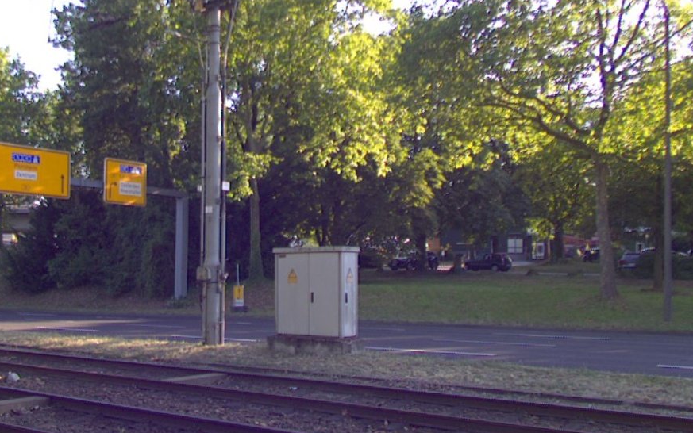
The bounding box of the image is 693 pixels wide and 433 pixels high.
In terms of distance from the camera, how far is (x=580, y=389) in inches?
409

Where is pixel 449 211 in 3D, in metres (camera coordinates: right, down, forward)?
(6.84, -0.29, 56.71)

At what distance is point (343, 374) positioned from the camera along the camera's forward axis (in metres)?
11.7

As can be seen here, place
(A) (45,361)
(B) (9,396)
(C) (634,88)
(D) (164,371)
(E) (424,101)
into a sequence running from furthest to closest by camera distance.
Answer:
(E) (424,101) → (C) (634,88) → (A) (45,361) → (D) (164,371) → (B) (9,396)

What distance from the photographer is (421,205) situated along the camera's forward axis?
143ft

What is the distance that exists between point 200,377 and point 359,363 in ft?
8.09

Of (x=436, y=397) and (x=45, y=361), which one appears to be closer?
(x=436, y=397)

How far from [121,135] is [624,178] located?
1150 inches

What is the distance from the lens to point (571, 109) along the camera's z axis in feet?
112

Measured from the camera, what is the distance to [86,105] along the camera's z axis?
155 ft

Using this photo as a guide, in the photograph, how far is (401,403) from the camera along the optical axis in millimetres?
10041

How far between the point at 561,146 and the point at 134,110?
22.4m

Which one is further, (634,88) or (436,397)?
(634,88)

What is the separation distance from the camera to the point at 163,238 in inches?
1641

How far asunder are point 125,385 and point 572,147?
2729cm

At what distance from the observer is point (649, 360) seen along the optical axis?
52.8 ft

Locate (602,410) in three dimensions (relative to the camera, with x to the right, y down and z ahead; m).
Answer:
(2.70, 2.05, 9.08)

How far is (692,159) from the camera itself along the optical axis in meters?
33.3

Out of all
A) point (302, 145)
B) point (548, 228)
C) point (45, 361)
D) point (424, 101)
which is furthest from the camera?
point (548, 228)

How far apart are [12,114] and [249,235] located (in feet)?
60.5

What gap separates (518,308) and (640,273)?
20713mm

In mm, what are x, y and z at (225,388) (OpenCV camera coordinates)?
(-1718, 2379, 11093)

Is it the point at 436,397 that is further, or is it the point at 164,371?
the point at 164,371
